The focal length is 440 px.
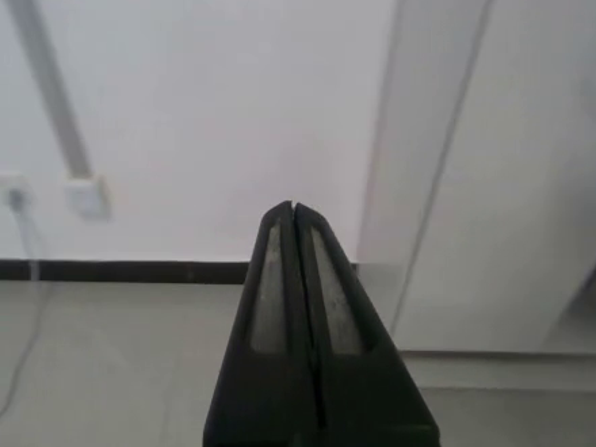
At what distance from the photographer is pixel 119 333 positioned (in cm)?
85.0

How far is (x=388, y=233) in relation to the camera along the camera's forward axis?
26.91 inches

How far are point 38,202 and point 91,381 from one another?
355 mm

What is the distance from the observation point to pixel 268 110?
710 millimetres

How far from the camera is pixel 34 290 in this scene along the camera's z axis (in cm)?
90.7

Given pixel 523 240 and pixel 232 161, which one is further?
pixel 232 161

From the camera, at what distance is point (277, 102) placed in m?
0.702

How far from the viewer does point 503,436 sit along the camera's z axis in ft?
2.509

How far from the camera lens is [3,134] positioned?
71.6cm

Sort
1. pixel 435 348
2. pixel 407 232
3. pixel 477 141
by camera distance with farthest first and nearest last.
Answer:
pixel 435 348 → pixel 407 232 → pixel 477 141

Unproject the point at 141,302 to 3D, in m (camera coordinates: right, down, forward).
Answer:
(-0.331, 0.167, 0.902)

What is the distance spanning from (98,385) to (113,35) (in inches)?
23.60

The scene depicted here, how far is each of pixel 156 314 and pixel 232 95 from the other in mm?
472

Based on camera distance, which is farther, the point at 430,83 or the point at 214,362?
the point at 214,362

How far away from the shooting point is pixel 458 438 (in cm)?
75.8

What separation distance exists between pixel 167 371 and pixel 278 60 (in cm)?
57.9

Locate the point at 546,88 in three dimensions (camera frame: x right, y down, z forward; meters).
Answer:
(0.229, -0.125, 0.434)

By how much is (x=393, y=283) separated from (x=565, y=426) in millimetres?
437

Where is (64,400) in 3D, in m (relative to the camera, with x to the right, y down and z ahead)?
(-0.423, 0.320, 0.752)

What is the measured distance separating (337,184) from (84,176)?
454 millimetres

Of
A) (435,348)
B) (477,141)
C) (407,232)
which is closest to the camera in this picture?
(477,141)

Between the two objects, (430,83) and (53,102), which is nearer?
(430,83)

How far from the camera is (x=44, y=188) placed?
0.788 metres
